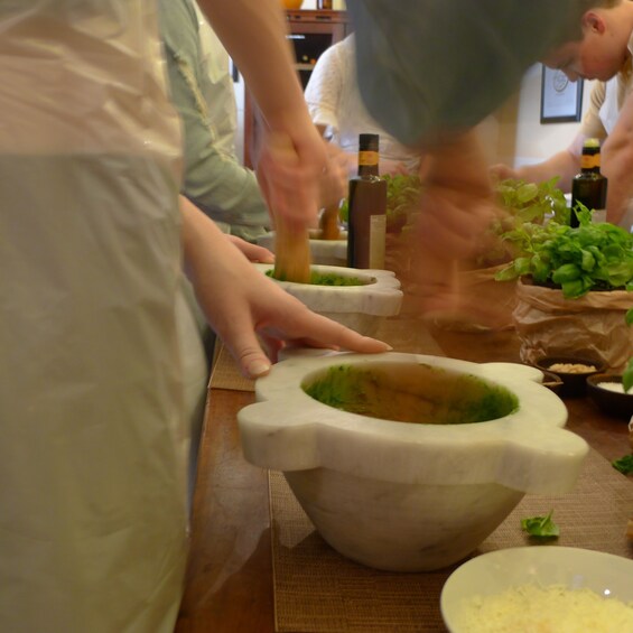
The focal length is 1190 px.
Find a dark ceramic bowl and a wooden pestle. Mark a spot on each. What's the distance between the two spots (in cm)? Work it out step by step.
Dark ceramic bowl: pixel (570, 378), depth ≈ 156.2 cm
Wooden pestle: pixel (290, 236), depth ≈ 151.0 cm
Gap in the image plane ≈ 40.8 cm
Depth gap = 156.2 − 151.0 = 5.2 cm
Distance = √(gap in the image plane² + depth gap²) = √(40.8² + 5.2²) = 41.1 cm
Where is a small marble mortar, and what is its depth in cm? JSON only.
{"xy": [350, 297], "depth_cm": 160.1}
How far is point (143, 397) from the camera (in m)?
0.95
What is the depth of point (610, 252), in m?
1.64
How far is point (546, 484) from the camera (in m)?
1.06
